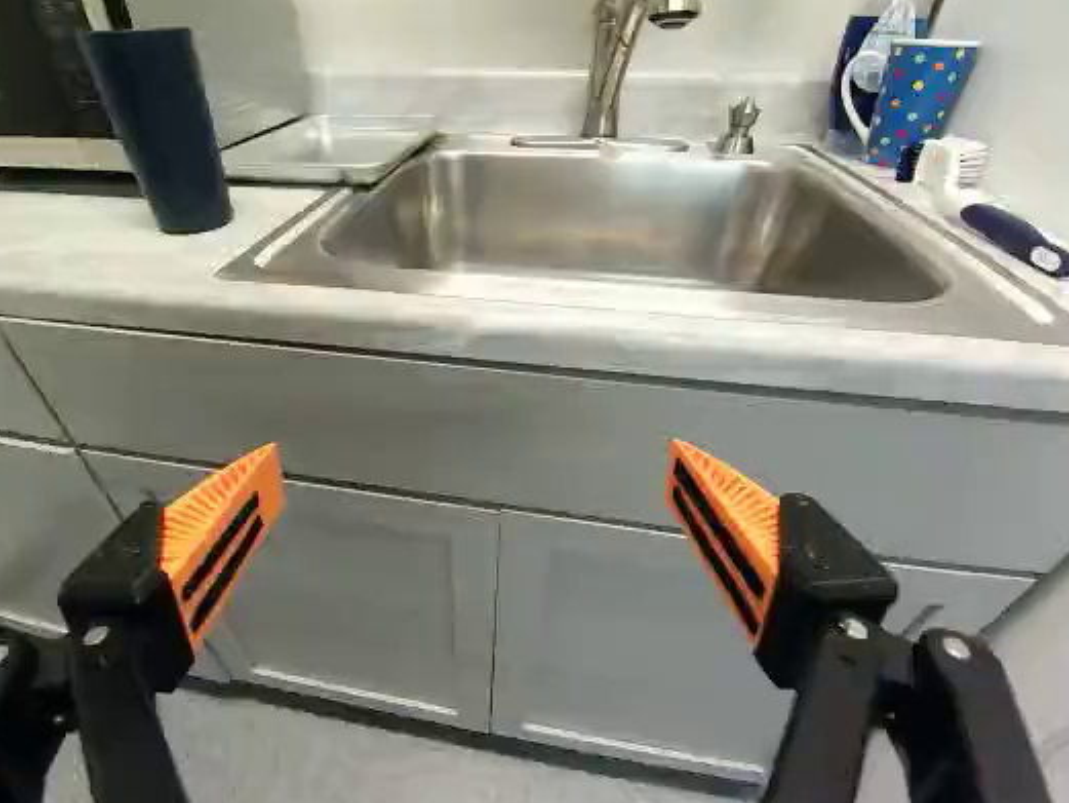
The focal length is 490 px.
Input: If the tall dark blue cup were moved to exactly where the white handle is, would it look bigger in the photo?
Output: No.
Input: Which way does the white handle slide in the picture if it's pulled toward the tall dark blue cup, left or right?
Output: Left.
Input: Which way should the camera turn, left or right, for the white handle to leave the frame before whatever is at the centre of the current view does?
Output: Left.
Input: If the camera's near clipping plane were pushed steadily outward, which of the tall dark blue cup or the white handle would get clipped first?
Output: The tall dark blue cup.
